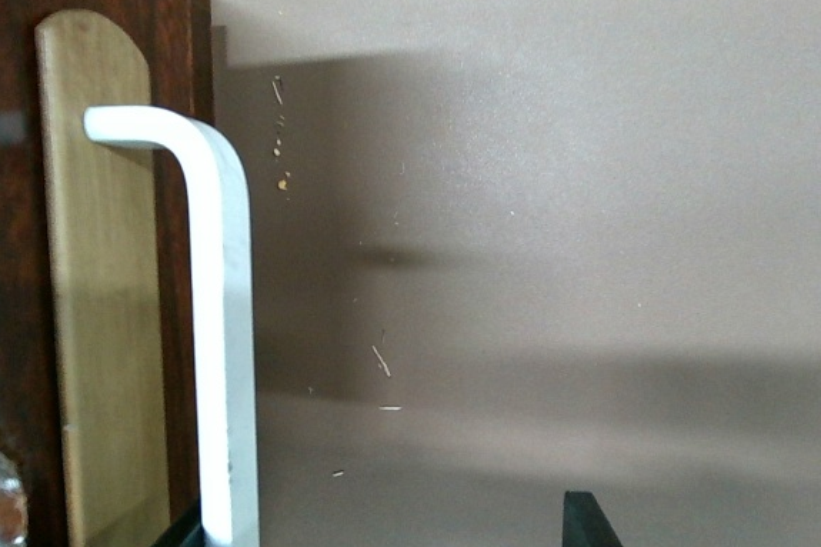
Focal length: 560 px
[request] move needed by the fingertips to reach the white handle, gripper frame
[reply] Left by 3.9 cm, up by 9.3 cm, back by 3.6 cm
